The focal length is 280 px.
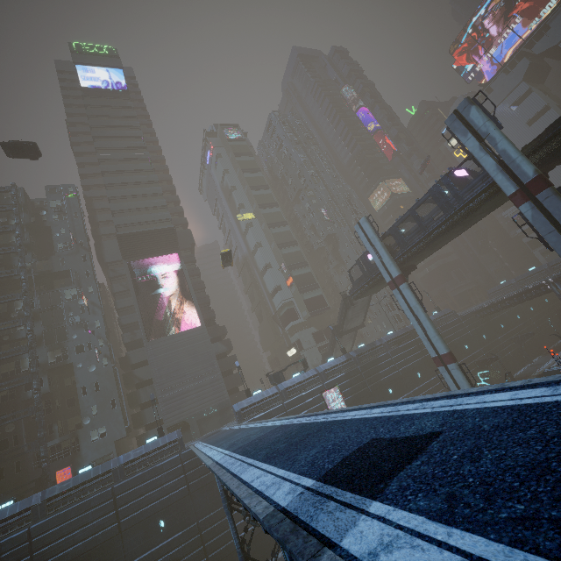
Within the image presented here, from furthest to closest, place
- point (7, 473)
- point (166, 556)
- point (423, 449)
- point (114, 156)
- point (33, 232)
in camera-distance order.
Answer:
point (114, 156), point (33, 232), point (7, 473), point (166, 556), point (423, 449)

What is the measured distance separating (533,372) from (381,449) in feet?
184

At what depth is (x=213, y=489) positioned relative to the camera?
2784 centimetres

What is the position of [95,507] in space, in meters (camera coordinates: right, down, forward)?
(-16.26, 19.97, 24.72)

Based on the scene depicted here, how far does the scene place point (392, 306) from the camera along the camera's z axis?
64688 mm

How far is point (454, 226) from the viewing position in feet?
84.8

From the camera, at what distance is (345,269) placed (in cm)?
7525

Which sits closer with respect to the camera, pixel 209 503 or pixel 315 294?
pixel 209 503

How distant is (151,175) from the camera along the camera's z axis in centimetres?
5281

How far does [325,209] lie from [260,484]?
7263cm

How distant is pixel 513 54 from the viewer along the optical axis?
67875mm

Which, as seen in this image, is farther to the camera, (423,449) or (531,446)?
(423,449)

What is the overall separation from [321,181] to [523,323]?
55.6 m

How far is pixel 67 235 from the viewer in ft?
155

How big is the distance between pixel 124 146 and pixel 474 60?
90652mm

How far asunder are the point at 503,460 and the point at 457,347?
5154 cm

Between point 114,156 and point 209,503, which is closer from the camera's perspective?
point 209,503

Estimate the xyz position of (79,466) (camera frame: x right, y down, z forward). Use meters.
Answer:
(-24.90, 23.06, 34.72)

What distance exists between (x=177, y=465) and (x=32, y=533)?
445 inches

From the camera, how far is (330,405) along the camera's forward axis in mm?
35156

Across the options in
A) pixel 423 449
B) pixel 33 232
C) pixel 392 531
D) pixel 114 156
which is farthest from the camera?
pixel 114 156

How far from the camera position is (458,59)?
7812 centimetres

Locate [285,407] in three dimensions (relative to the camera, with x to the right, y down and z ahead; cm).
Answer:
(57, 1509, 3341)
